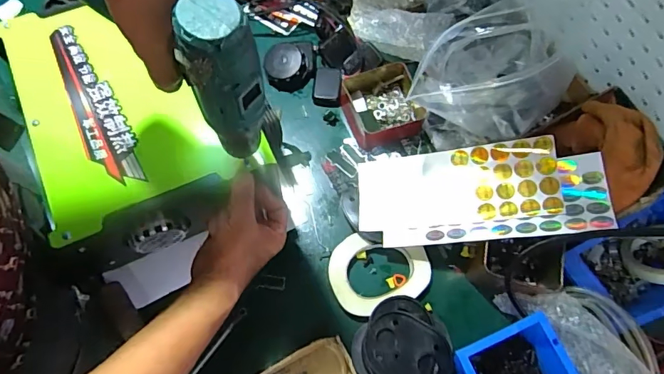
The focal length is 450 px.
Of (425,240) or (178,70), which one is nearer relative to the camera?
(178,70)

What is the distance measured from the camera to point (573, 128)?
22.83 inches

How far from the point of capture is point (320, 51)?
0.69 meters

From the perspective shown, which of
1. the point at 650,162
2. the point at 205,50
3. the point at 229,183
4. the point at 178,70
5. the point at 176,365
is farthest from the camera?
the point at 650,162

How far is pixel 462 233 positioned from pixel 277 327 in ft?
0.85

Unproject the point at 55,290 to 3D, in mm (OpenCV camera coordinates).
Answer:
(-291, 109, 475)

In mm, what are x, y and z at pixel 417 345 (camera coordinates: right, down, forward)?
(102, 190, 539)

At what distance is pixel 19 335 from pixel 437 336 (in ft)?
1.45

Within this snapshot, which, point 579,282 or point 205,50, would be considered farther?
point 579,282

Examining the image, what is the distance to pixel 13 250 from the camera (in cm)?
42.2

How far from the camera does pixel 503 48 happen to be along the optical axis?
0.60m

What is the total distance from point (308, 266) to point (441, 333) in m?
0.19

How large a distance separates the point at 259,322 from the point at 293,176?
0.20 m

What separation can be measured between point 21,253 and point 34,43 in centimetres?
26.1

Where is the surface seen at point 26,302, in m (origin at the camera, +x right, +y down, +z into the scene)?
(-0.303, 0.114, 0.446)

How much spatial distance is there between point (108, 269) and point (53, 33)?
0.978ft

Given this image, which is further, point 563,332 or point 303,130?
point 303,130

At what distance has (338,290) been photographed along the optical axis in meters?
0.58

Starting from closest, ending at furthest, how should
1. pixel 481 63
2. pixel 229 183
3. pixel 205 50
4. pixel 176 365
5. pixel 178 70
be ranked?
pixel 205 50, pixel 178 70, pixel 176 365, pixel 229 183, pixel 481 63

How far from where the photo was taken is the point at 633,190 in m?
0.55

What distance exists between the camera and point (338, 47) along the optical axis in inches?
27.16

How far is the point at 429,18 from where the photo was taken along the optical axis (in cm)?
62.9

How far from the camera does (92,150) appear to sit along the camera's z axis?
49.3 centimetres
